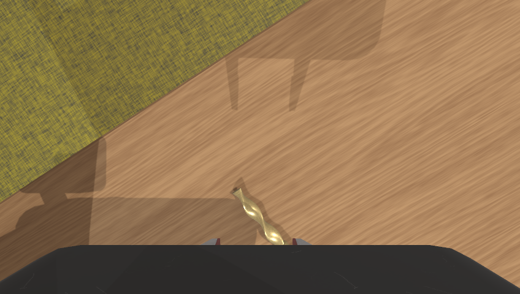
(1) Which way is the spot at (153, 165), left or right of the gripper jaws?
Solution: left
(2) how far is the drill bit near (259, 217) off the gripper centerline, left or right, in cm?
Solution: right 0.2 cm
(3) so is the spot at (226, 183) left of the tool tip or what
Solution: yep
(4) How much approach distance remains between the fingertips and the drill bit near (259, 217), in cm?
Solution: 7.8 cm
(5) How far does the spot at (153, 165) lie from the point of view of this shot, in cm?
Solution: 24.2 cm
(6) gap between jaw tips and the spot at (263, 139), in cm?
Solution: 10.1 cm
(7) How deep is the spot at (226, 183) relative to the fingertips, in the gripper's pointing direction, in cm?
Solution: 8.7 cm
